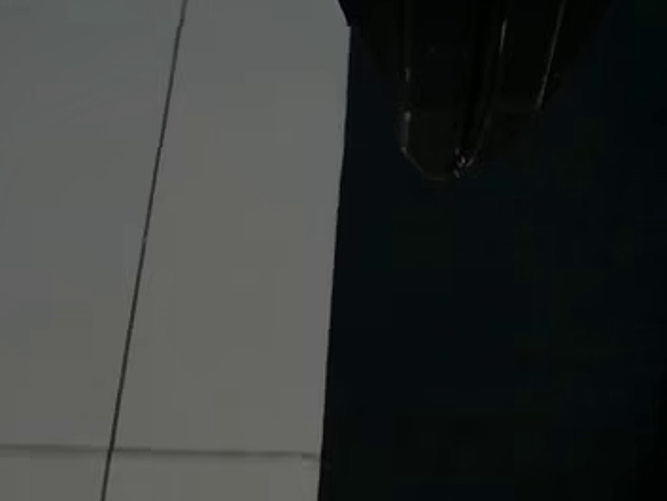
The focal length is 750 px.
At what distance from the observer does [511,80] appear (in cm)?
7.8

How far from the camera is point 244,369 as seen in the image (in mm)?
692

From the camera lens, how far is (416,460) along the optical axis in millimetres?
608

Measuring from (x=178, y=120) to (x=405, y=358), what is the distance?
0.37 meters

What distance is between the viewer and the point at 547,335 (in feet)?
2.02

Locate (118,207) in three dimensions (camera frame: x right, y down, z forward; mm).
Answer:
(-222, -45, 796)

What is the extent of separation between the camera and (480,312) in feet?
2.09

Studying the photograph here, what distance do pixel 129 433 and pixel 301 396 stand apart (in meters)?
0.17

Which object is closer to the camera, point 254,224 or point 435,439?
point 435,439

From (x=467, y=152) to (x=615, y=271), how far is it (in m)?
0.57

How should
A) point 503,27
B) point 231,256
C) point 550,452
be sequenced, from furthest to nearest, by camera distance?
point 231,256 > point 550,452 > point 503,27

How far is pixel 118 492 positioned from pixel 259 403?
14.9 cm

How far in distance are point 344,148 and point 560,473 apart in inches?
14.27

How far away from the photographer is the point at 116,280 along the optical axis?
764 millimetres

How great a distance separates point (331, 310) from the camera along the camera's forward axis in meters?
0.68

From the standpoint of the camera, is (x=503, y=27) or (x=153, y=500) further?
(x=153, y=500)

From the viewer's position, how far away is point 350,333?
0.66m

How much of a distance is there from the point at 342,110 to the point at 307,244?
147mm

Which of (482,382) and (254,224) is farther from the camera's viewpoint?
(254,224)

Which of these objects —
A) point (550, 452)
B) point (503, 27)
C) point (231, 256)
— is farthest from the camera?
point (231, 256)

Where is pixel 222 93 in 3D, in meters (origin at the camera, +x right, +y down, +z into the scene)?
(-0.118, -0.168, 0.815)

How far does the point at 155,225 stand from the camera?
77.6 cm

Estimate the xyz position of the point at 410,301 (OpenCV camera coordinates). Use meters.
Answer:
(0.069, 0.045, 0.657)
